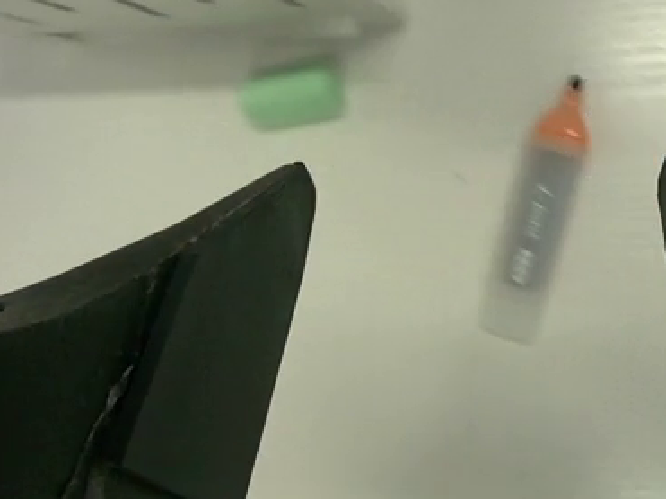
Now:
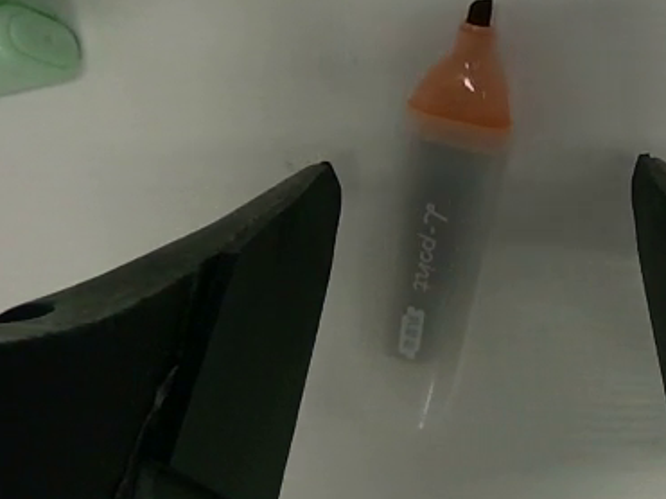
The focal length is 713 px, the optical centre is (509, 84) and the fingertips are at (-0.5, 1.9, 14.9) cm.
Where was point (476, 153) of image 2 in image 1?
[566, 155]
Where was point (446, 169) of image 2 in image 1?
[549, 165]
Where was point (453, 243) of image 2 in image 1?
[552, 210]
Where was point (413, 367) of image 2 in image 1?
[520, 290]
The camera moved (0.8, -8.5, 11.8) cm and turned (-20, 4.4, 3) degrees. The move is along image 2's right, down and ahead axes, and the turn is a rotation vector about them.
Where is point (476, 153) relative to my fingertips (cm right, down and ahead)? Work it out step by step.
In image 1: (566, 155)
Lens distortion: small
Corrected for the turn = (566, 155) rotated by (20, -4.4, -3) degrees = (508, -99)
Disparity in y = -99 - 153 = -252 px
Pixels from centre = -99 - 84 = -183 px
Depth = (focal length * move down - pixels from centre * move ahead) / disparity = (713 * (-8.5) - (-183) * 11.8) / (-252) = (-6060.5 - (-2159.4)) / (-252) = -3901.1 / (-252) = 15.5 cm
Right of the camera = (x - centre x) * depth / focal length = (476 - 509) * 15.5 / 713 = -0.7 cm
Down from the camera = (y - centre y) * depth / focal length = (153 - 84) * 15.5 / 713 = 1.5 cm
Offset = (right, down, depth) - fingertips = (-0.7, 1.5, 15.5) - (-0.5, 1.9, 14.9) = (-0.2, -0.4, 0.6) cm
Between the fingers? maybe
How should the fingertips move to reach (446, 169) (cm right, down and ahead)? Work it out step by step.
In image 1: (549, 165)
Lens distortion: small
Corrected for the turn = (549, 165) rotated by (20, -4.4, -3) degrees = (492, -88)
Disparity in y = -88 - 169 = -257 px
Pixels from centre = -88 - 84 = -172 px
Depth = (focal length * move down - pixels from centre * move ahead) / disparity = (713 * (-8.5) - (-172) * 11.8) / (-257) = (-6060.5 - (-2029.6)) / (-257) = -4030.9 / (-257) = 15.7 cm
Right of the camera = (x - centre x) * depth / focal length = (446 - 509) * 15.7 / 713 = -1.4 cm
Down from the camera = (y - centre y) * depth / focal length = (169 - 84) * 15.7 / 713 = 1.9 cm
Offset = (right, down, depth) - fingertips = (-1.4, 1.9, 15.7) - (-0.5, 1.9, 14.9) = (-0.9, 0.0, 0.8) cm
Between the fingers? maybe
